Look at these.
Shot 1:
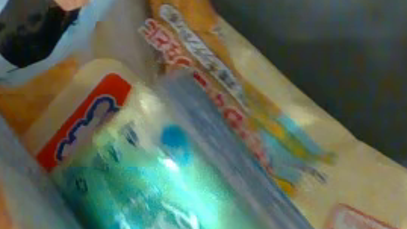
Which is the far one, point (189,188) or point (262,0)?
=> point (262,0)
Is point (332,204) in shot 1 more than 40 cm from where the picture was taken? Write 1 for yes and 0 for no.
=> 0
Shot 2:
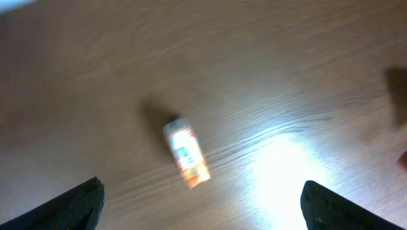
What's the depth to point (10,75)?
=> 23.4 cm
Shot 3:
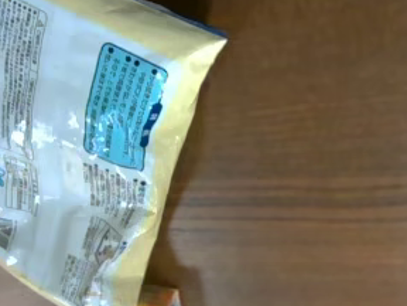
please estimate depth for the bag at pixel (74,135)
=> 24.2 cm
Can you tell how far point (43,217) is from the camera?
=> 28.9 cm
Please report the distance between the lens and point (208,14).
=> 22.1 cm
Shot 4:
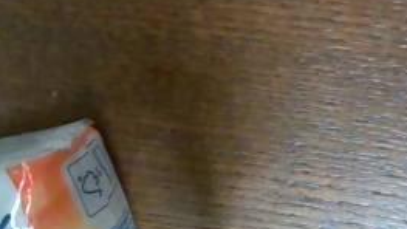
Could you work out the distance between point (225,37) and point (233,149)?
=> 2.3 cm
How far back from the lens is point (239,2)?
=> 10.0 cm
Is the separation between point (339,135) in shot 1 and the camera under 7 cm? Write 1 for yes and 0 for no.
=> 0
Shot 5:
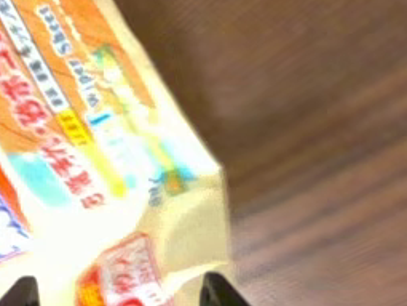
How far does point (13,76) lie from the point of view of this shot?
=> 13.5 cm
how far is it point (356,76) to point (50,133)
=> 8.3 cm
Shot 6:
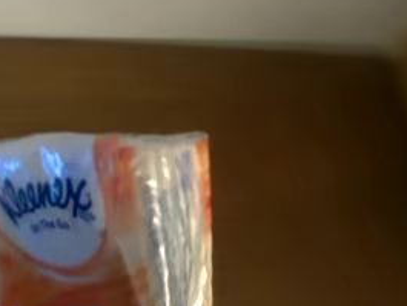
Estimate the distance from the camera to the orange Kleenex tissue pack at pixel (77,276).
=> 9.9 cm
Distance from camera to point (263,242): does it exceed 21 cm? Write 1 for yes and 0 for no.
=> 1
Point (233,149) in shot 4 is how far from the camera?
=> 10.7 cm
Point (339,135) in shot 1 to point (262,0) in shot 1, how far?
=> 5.5 cm
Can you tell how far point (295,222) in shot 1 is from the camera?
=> 13.6 cm
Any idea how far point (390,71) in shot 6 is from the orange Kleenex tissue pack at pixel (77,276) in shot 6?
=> 61.4 cm
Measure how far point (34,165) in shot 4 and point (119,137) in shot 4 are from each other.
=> 2.5 cm
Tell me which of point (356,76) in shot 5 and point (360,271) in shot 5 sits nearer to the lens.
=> point (356,76) in shot 5
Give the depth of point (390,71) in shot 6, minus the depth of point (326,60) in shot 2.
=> 33.5 cm
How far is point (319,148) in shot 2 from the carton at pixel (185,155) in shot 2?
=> 23.6 cm
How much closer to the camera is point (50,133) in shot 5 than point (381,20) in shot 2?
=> 17.2 cm
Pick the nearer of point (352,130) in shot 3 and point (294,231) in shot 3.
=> point (352,130) in shot 3
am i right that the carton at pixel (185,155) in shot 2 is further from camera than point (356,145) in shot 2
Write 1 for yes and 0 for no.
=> 0
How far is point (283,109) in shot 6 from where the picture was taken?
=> 49.2 cm
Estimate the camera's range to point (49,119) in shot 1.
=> 15.3 cm
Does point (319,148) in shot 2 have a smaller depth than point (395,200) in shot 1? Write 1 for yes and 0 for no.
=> 0
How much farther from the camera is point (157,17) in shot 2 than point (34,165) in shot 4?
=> 16.7 cm
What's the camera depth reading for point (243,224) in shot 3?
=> 27.0 cm
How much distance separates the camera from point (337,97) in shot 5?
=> 14.3 cm
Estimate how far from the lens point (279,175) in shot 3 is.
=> 24.5 cm
